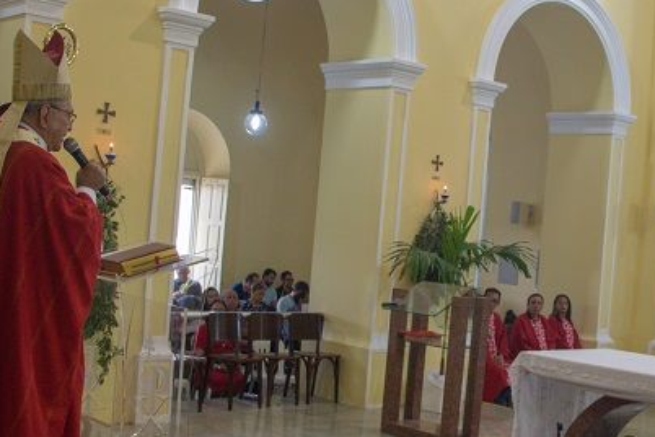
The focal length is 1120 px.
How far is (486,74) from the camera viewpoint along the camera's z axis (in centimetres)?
1070

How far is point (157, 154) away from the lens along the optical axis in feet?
27.6

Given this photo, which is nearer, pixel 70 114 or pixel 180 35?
pixel 70 114

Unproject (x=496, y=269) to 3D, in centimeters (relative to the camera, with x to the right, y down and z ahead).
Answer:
(245, 75, 1606)

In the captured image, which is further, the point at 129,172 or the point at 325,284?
the point at 325,284

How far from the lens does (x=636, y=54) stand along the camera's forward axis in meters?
12.3

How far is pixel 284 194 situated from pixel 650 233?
6.12 m

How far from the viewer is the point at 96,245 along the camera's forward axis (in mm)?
4208

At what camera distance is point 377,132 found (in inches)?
393

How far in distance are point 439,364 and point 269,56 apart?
729 cm

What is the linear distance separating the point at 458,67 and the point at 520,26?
5.71 meters

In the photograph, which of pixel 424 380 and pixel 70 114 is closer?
pixel 70 114

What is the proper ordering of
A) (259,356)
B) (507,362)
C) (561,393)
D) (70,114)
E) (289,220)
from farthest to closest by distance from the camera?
(289,220) > (507,362) > (259,356) > (561,393) > (70,114)

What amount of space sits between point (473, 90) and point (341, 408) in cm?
327

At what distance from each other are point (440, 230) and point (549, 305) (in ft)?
12.1

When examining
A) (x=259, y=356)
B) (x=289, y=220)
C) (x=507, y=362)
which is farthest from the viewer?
(x=289, y=220)

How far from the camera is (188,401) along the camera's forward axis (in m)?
9.25

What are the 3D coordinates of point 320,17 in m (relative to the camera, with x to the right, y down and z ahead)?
(-0.10, -2.96, 16.55)

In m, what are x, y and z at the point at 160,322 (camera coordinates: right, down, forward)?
(-1.23, 0.77, 8.47)

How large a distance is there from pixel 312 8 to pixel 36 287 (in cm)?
1295

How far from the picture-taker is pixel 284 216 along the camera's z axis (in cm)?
1668

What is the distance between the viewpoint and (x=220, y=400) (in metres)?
9.98

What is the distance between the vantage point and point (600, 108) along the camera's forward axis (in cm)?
1212
